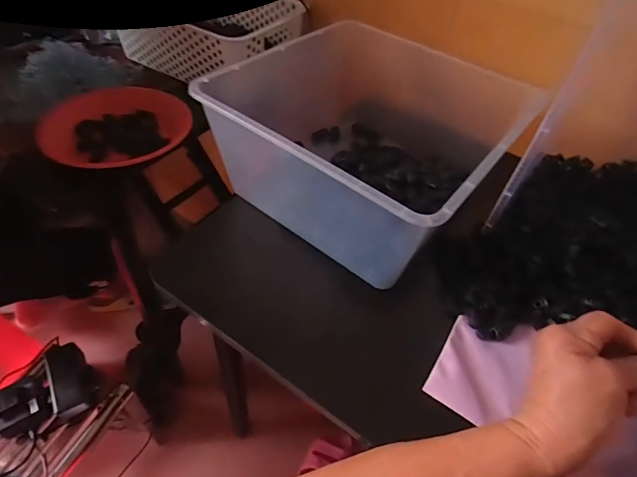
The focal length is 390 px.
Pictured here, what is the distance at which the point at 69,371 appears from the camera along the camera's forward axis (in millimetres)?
719

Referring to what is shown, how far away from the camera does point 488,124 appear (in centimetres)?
53.0

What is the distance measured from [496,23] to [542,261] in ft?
1.199

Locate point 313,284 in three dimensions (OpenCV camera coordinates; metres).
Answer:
(-0.008, 0.070, 0.593)

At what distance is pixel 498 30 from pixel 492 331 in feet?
1.444

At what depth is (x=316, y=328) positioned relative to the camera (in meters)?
0.588

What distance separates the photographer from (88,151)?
0.528 meters

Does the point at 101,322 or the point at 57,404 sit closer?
the point at 57,404

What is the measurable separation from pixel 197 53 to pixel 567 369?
0.621 m

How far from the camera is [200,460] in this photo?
0.983 meters

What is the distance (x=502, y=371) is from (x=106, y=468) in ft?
3.036

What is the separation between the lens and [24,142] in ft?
1.870

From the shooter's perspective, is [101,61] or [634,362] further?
[101,61]

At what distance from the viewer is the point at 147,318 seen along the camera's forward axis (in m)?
0.817

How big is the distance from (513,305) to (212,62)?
20.97 inches

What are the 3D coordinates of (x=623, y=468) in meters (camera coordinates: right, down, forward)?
(0.248, 0.187, 0.319)

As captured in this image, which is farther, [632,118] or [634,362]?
[632,118]

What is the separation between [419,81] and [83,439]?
0.845m

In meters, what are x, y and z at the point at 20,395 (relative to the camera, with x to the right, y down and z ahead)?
(-0.524, 0.276, 0.691)

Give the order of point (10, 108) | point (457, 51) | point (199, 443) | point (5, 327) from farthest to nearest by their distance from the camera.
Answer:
1. point (199, 443)
2. point (5, 327)
3. point (457, 51)
4. point (10, 108)

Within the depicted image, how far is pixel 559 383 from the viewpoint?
27.1 centimetres

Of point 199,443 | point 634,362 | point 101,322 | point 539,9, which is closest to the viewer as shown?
point 634,362

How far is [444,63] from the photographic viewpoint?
53.5cm
